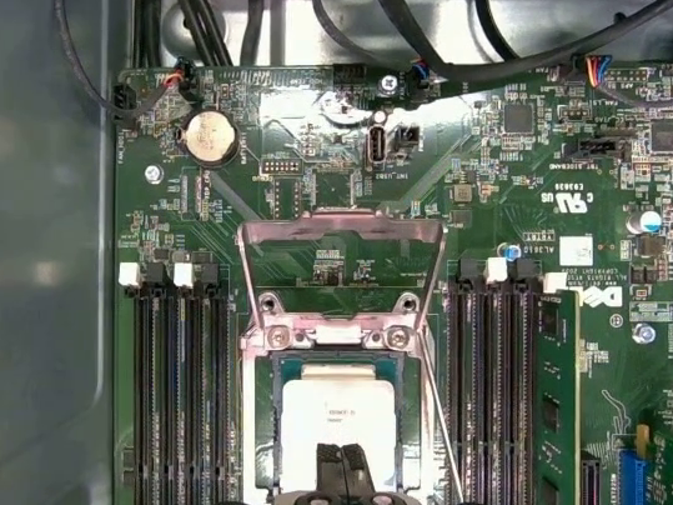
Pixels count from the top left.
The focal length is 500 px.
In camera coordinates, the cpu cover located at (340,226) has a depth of twenty centimetres.
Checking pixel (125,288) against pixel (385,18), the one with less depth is pixel (125,288).
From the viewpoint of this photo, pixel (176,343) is nineteen centimetres away.
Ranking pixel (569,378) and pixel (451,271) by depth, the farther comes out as pixel (451,271).
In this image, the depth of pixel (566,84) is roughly twenty centimetres.
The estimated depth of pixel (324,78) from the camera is twenty centimetres.
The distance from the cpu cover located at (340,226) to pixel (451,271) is five centimetres.
